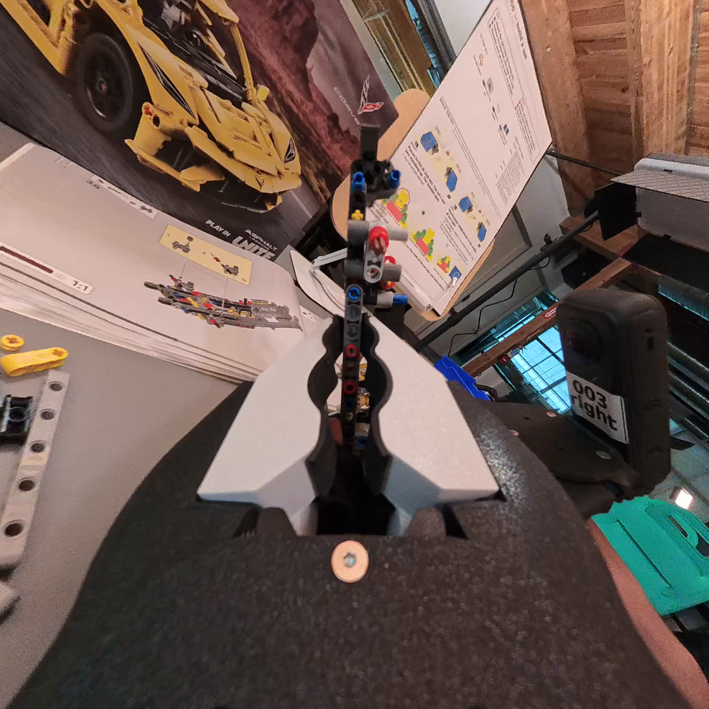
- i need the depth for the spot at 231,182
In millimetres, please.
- The spot at 231,182 sits about 329 millimetres away.
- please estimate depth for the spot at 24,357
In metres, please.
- Approximately 0.142 metres.
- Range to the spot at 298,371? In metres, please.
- Roughly 0.100 metres from the viewpoint.
